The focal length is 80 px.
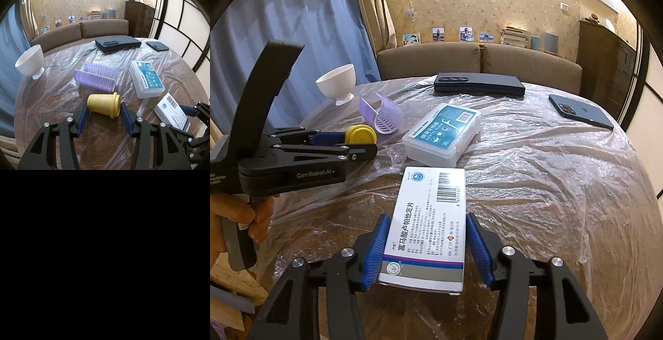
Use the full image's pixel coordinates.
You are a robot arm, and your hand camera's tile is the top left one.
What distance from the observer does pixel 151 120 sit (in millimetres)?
113

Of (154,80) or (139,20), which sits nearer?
(154,80)

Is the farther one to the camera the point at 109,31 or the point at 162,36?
the point at 109,31

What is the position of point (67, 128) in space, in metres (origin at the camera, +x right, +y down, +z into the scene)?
(-0.035, 0.041, 0.064)

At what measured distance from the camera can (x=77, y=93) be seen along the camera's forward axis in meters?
0.14

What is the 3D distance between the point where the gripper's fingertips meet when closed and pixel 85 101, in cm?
3.4

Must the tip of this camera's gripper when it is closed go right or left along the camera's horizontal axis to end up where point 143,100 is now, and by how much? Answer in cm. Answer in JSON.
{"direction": "right", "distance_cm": 7.2}

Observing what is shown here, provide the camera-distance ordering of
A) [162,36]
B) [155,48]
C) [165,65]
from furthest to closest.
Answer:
[162,36] > [155,48] > [165,65]

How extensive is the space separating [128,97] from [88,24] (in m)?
1.47

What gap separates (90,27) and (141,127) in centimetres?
152.9

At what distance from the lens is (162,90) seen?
0.12 m

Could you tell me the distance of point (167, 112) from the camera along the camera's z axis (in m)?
0.10

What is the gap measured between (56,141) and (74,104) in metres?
0.07

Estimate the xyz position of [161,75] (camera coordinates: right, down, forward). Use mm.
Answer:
(151, -26, 174)

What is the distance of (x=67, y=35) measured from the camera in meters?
1.07

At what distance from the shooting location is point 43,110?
0.385 ft

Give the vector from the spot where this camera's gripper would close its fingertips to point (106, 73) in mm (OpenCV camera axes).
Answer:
(3, -56, 3)

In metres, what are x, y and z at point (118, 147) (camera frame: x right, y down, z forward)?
(0.021, 0.089, 0.091)

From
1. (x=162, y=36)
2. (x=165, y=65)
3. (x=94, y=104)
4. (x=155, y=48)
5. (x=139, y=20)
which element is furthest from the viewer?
(x=139, y=20)

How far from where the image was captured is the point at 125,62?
19.4cm

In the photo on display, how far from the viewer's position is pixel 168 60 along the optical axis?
22.3 cm

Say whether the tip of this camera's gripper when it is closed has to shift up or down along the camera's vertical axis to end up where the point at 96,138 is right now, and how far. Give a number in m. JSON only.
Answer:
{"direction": "down", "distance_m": 0.043}

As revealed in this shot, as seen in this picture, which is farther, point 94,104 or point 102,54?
point 102,54

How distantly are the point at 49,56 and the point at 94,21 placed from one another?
4.396 ft

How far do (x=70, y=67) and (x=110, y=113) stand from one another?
14.6 cm

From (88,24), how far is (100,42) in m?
1.29

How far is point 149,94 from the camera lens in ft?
0.41
